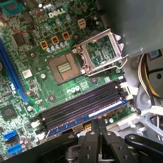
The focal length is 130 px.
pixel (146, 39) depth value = 14.0 cm
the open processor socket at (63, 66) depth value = 21.8 cm
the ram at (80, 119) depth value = 20.6 cm
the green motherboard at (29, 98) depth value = 21.8 cm
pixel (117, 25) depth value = 19.2 cm
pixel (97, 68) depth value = 20.8 cm
